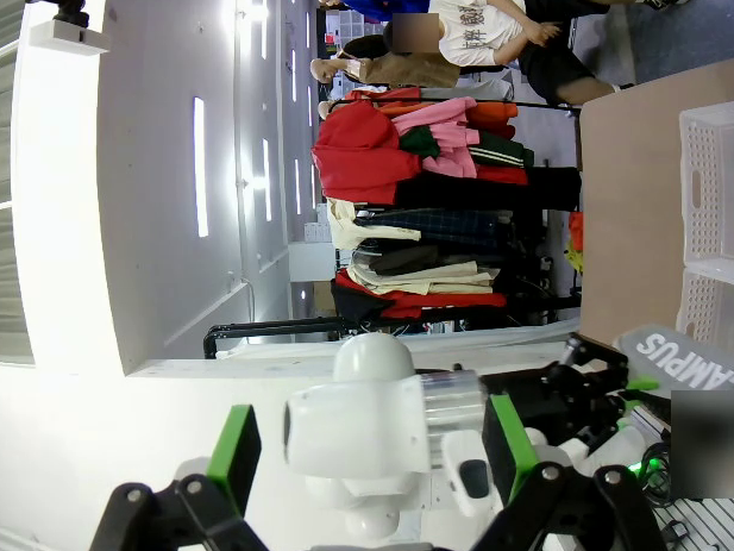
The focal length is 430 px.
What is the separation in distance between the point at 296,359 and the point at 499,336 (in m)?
1.068

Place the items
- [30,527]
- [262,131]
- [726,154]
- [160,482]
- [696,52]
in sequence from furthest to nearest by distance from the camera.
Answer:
[262,131] → [30,527] → [160,482] → [696,52] → [726,154]

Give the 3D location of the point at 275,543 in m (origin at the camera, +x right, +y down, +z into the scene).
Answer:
(-0.493, 1.434, 1.973)

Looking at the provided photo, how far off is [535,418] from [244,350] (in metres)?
2.222

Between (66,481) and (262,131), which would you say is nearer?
(66,481)

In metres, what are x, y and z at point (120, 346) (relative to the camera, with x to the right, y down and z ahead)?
(-1.209, 0.345, 1.864)

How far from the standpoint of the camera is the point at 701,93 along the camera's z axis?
458 mm

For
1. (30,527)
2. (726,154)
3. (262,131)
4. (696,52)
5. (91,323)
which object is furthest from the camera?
(262,131)

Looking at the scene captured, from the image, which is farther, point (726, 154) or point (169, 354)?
point (169, 354)

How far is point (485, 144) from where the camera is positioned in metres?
1.723

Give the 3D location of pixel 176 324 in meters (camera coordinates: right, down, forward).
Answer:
(-1.179, 0.298, 2.490)

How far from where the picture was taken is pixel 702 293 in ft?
1.566

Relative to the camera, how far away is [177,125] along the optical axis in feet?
8.216

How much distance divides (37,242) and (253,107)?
9.624ft

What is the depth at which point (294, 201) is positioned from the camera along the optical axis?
566.6 centimetres

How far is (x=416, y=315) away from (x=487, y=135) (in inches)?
35.83

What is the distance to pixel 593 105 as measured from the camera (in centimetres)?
78.8

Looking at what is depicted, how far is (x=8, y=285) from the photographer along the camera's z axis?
2111mm

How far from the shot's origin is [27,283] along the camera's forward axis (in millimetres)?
1747

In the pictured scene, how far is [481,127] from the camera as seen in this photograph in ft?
5.910

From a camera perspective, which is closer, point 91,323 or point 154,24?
point 91,323

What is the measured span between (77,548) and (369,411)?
325.4cm

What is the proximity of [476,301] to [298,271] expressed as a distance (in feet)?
12.105
